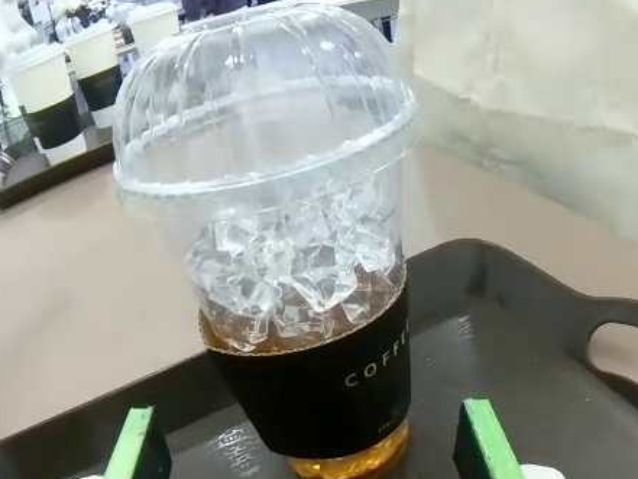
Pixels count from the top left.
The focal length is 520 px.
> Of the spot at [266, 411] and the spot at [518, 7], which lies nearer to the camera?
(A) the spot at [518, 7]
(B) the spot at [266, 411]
B
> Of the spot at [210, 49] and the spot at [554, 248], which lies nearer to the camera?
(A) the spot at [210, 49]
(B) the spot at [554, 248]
A
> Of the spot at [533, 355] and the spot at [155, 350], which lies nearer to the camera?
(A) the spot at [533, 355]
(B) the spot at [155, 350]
A
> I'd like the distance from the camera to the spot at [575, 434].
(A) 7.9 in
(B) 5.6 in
A
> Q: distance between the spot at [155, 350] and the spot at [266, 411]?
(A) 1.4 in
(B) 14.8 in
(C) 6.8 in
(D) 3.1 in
C
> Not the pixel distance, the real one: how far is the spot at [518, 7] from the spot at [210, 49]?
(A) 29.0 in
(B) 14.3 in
B
